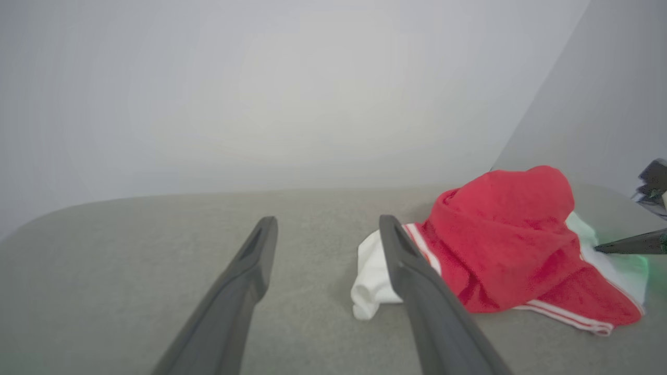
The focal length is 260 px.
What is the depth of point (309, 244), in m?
0.289
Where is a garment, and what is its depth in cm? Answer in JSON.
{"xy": [515, 262], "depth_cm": 23.5}
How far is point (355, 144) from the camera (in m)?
0.551
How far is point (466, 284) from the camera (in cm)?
23.5
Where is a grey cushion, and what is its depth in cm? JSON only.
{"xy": [112, 264], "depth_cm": 24.4}
